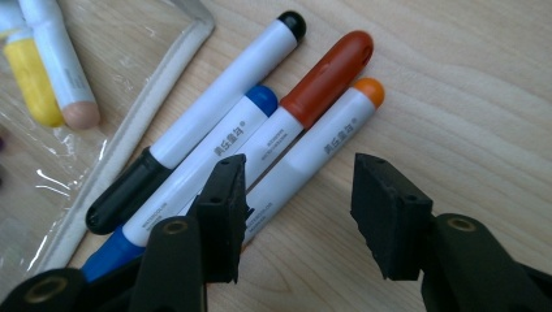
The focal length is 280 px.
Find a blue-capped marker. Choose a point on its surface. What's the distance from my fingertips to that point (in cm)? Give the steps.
Where the fingertips would meet: pixel (297, 172), depth ≈ 11.2 cm
Blue-capped marker: pixel (123, 247), depth ≈ 12.4 cm
Ahead = object depth - fingertip depth = 12.4 - 11.2 = 1.2 cm
Right of the fingertips ≈ -7.6 cm
Down from the fingertips ≈ 3.4 cm
Straight-line distance = √(ahead² + right² + down²) = √(1.2² + (-7.6)² + 3.4²) = 8.4 cm
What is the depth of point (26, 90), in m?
0.13
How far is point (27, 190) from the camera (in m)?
0.15
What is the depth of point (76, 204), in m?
0.14
